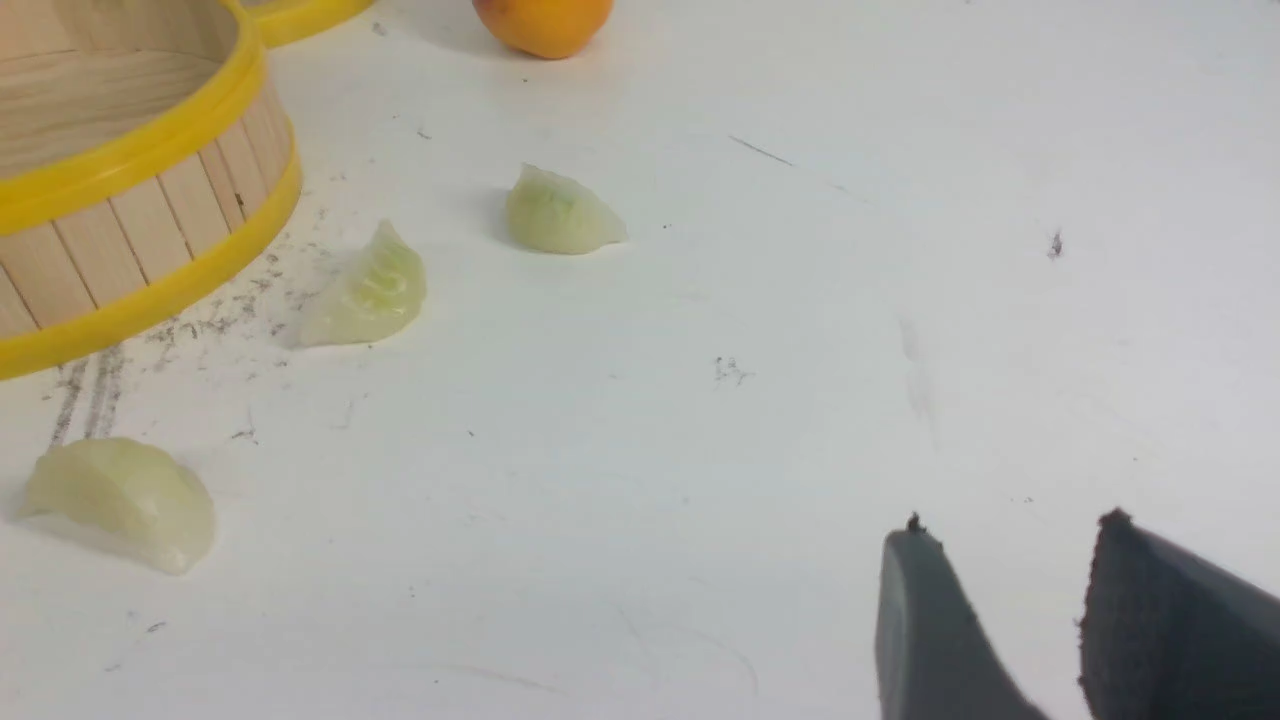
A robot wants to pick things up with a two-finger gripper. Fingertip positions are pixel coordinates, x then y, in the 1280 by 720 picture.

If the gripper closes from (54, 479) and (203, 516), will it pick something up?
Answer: No

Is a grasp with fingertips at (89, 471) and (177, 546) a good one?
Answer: No

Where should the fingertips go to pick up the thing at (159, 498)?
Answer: [[69, 563], [189, 442]]

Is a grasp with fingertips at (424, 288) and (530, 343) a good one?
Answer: No

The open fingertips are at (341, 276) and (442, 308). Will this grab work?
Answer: Yes

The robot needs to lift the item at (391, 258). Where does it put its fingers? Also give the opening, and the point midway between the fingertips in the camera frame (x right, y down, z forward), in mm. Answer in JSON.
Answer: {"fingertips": [[330, 275], [427, 328]], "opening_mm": 54, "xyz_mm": [-105, -28, 339]}

